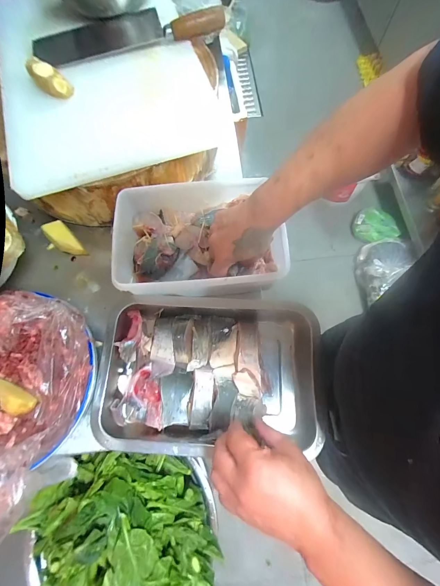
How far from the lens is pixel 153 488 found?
20.49 inches

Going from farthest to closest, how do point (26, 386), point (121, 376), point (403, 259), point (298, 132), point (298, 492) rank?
point (298, 132), point (403, 259), point (121, 376), point (26, 386), point (298, 492)

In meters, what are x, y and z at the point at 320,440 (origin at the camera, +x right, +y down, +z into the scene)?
(0.130, 0.192, 0.354)

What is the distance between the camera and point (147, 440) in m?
0.363

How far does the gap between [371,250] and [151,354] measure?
113.0cm

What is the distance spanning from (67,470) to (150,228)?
1.276ft

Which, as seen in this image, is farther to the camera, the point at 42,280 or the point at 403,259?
the point at 403,259

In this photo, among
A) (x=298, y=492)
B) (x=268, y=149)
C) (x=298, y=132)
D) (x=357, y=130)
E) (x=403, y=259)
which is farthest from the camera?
(x=298, y=132)

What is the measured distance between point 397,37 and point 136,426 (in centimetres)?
190.2

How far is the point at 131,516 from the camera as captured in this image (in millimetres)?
491

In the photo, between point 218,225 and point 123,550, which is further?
point 123,550

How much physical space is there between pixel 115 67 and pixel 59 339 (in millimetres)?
471

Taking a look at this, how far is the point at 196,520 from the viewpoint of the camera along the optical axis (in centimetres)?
53.9

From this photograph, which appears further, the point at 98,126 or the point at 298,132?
the point at 298,132

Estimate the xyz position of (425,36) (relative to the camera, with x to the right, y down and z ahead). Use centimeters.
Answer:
(94.6, -118.1, 125.4)

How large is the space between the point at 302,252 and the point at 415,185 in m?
0.490

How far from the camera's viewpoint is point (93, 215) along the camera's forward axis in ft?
1.523

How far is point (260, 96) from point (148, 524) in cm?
186.6

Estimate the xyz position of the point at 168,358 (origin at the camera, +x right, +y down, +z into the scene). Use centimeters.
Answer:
(-7.9, 10.0, 41.5)

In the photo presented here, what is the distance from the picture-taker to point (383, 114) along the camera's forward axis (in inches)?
10.98

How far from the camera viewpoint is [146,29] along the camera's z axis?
47.2 cm

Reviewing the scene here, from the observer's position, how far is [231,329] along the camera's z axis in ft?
1.403

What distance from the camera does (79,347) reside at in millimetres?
371
